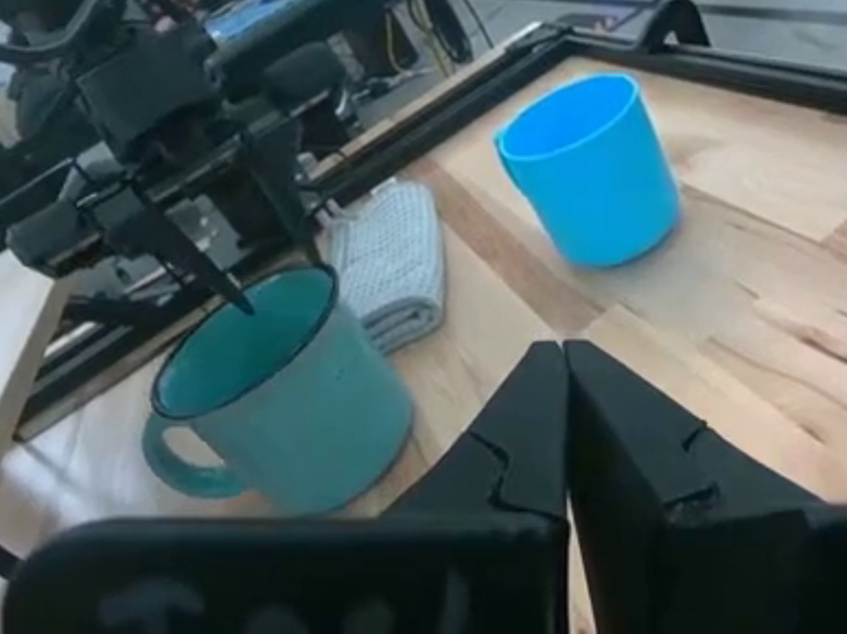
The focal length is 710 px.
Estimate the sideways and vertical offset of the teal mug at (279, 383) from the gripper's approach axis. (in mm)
The gripper should go 107 millimetres to the left and 118 millimetres down.
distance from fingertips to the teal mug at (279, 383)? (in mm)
That's about 245 millimetres.
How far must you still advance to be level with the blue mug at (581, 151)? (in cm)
27.5 centimetres ahead.
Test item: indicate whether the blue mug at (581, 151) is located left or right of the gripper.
I'd say right.
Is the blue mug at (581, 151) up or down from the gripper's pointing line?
In the gripper frame, the vertical direction toward the blue mug at (581, 151) is down.
